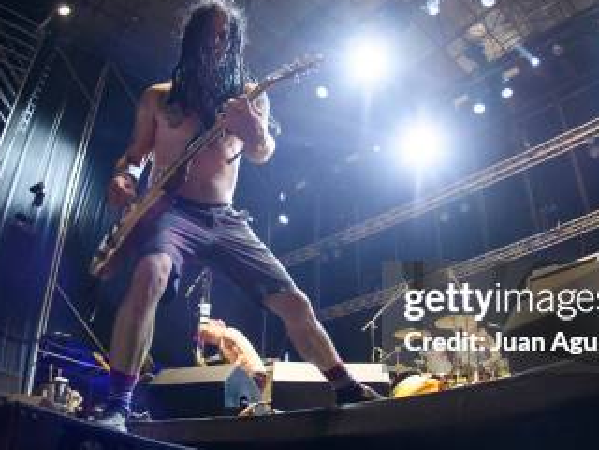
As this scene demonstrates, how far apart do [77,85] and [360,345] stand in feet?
23.9

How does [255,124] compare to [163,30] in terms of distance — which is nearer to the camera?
[255,124]

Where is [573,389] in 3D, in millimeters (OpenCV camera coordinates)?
(711, 422, 1598)

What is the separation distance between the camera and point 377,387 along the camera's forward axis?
13.8 feet

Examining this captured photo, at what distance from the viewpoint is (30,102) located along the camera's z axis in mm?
9401

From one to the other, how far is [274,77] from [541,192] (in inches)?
322

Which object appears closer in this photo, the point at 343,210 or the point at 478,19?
the point at 478,19

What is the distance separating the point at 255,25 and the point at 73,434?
10278 millimetres

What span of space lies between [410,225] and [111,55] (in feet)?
22.5

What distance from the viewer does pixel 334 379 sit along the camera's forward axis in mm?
2631

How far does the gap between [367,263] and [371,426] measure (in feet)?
33.8

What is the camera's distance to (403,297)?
770 centimetres

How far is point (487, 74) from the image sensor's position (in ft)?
35.6

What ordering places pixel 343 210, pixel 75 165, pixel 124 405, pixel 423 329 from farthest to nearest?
pixel 343 210 > pixel 75 165 > pixel 423 329 > pixel 124 405

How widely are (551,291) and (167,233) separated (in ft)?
5.90

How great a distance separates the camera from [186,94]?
10.6ft

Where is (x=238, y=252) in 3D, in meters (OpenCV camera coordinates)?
(-0.29, 0.12, 2.80)

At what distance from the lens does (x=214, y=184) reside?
9.62 feet

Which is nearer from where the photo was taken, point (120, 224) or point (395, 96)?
point (120, 224)

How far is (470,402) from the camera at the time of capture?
5.90 ft

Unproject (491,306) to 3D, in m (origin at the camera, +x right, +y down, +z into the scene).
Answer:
(2.23, 0.94, 7.09)

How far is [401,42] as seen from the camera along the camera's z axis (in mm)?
10932

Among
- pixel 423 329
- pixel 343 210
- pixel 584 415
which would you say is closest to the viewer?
pixel 584 415
